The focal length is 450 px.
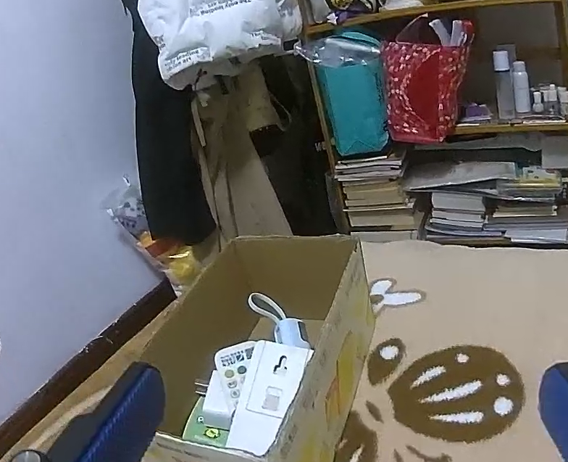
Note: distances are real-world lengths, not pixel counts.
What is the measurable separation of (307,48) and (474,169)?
1.812ft

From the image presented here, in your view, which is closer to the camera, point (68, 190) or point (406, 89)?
point (406, 89)

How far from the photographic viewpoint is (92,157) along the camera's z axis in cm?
127.3

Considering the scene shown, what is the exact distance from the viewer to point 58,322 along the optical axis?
3.946 feet

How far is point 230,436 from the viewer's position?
29.1 centimetres

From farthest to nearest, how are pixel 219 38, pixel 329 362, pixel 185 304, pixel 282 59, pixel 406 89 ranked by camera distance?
pixel 282 59 > pixel 406 89 > pixel 219 38 > pixel 185 304 > pixel 329 362

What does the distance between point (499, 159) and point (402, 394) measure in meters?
0.948

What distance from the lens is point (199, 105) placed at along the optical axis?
3.820 feet

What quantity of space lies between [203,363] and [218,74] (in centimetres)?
88.9

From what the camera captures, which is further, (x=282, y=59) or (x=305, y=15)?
(x=282, y=59)

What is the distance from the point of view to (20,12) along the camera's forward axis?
3.348 feet

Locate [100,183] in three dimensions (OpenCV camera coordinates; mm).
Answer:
(-572, -146, 1300)

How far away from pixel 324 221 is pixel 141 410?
130.5 cm

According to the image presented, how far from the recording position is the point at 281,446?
245 millimetres

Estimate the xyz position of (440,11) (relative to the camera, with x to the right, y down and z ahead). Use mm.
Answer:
(364, -540, 948)

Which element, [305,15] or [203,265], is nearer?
[305,15]

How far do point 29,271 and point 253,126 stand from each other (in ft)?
2.525

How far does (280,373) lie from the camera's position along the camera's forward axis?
1.012ft

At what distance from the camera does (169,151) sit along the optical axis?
118.0 cm

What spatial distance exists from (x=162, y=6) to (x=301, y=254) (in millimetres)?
734

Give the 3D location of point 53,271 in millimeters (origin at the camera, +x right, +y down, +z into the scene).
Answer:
(-683, 115, 1193)

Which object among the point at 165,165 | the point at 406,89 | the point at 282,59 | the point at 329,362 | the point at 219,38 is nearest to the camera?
the point at 329,362

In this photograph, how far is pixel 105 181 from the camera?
1.314 meters
